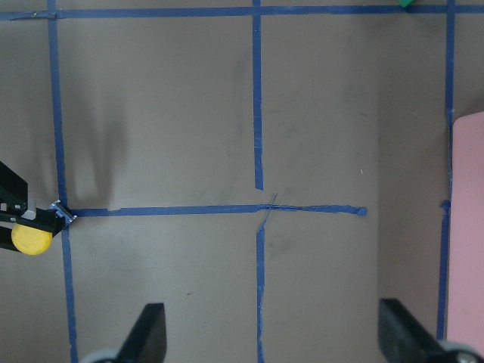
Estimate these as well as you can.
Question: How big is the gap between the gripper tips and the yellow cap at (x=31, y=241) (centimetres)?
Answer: 29.9 centimeters.

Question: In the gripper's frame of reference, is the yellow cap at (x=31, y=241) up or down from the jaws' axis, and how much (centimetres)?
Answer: Down 2.2 centimeters.

